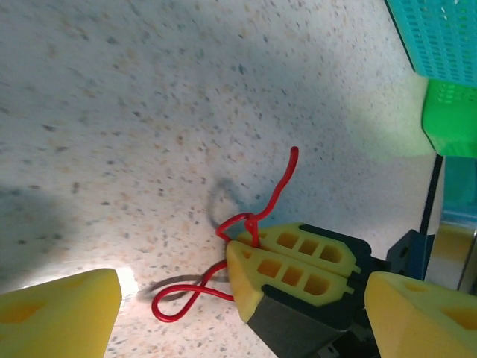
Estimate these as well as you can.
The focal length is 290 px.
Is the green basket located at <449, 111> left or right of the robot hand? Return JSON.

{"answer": "right"}

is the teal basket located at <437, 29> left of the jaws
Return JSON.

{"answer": false}

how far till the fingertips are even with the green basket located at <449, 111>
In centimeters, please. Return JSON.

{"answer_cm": 33.6}

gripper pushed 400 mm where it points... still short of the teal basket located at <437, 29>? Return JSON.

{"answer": false}

